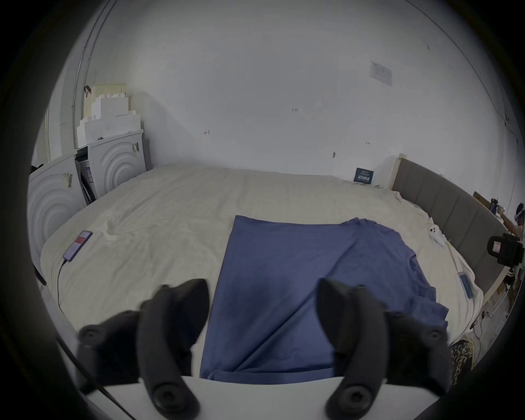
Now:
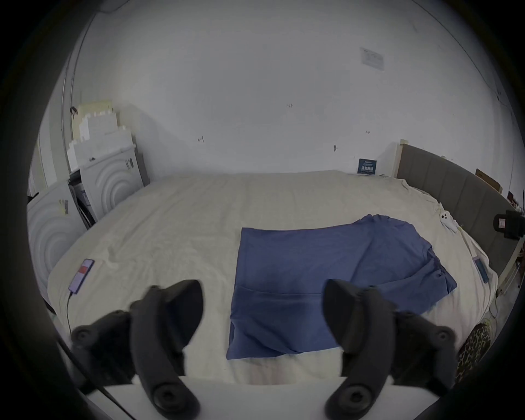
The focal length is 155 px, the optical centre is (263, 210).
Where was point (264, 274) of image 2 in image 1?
[251, 257]
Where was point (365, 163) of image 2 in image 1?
[362, 173]
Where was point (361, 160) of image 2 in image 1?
[358, 169]
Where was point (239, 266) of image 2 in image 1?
[229, 247]
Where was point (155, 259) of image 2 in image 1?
[152, 235]
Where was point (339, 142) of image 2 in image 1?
[338, 150]
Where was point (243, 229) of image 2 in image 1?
[236, 216]
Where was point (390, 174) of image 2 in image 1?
[385, 186]
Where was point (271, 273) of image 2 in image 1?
[258, 257]
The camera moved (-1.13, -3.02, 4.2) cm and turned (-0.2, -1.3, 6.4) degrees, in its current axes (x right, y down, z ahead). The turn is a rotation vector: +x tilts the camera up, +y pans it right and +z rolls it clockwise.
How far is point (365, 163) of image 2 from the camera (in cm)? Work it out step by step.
In image 1: (362, 173)
Lens distortion: too large to triangulate
Depth by eye ~ 103.3 cm
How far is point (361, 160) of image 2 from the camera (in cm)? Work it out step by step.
In image 1: (358, 169)
Lens distortion: too large to triangulate
Depth by eye ~ 102.3 cm
